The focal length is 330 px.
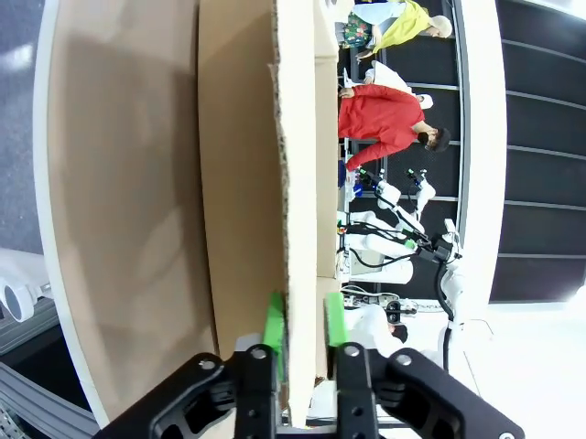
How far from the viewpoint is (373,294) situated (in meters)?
5.26

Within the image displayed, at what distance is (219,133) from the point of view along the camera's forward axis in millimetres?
238

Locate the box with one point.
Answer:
[298,183]

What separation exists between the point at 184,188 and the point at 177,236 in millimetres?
36

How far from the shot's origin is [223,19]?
0.708 ft

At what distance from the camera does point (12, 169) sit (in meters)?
0.75

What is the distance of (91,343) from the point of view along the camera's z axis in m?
0.15

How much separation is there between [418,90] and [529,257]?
10.526 feet

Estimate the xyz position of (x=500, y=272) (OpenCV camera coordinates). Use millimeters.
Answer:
(3346, 765, 4607)

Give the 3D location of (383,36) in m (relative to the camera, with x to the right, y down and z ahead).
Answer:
(0.645, -1.351, 2.053)

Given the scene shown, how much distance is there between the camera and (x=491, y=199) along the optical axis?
14.167 ft

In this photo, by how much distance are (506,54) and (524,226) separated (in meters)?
2.68

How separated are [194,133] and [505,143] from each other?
5.09 m

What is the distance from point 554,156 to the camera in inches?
156.44

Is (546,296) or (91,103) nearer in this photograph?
(91,103)

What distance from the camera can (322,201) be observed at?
51.8 cm

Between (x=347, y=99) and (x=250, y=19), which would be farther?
(x=347, y=99)

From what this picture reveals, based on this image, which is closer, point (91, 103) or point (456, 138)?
point (91, 103)
